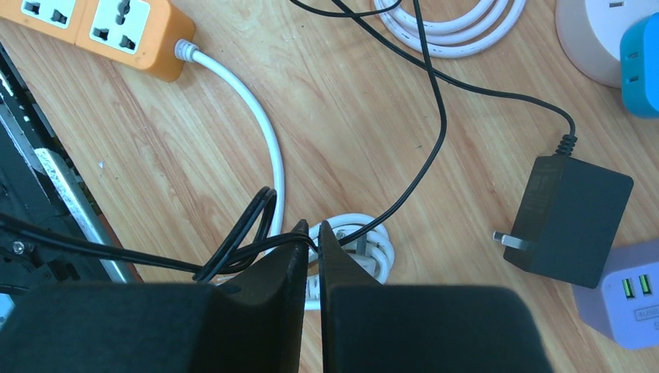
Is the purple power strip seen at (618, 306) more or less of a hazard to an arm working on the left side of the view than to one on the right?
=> less
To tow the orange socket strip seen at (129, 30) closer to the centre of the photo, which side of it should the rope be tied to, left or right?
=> right
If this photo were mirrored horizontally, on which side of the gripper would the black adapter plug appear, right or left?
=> left
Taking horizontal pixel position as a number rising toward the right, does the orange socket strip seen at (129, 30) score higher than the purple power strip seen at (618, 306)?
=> no
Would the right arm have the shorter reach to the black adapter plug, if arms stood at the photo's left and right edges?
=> yes
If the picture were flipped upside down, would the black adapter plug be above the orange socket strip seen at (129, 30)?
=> yes
